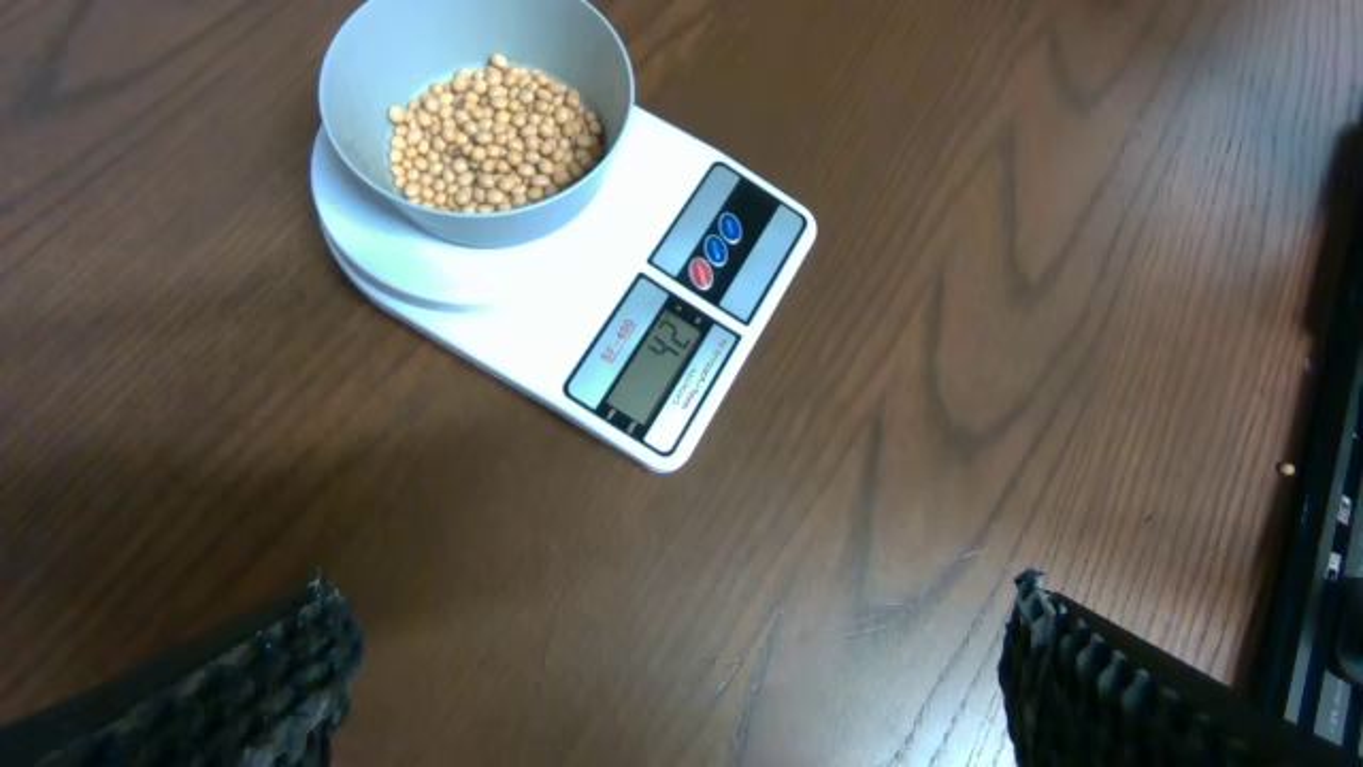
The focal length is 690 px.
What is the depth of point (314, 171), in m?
0.30
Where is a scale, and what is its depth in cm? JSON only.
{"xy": [612, 312], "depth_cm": 31.2}
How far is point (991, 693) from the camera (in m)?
0.30
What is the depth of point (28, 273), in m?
0.31
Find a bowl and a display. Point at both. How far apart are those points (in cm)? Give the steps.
Bowl: at (409, 41), depth: about 29.5 cm
Display: at (642, 386), depth: about 30.6 cm
Gap in the image plane: about 17.8 cm
Depth gap = 30.6 - 29.5 = 1.1 cm
Total distance = sqrt(gap in the image plane^2 + depth gap^2) = sqrt(17.8^2 + 1.1^2) = 17.8 cm
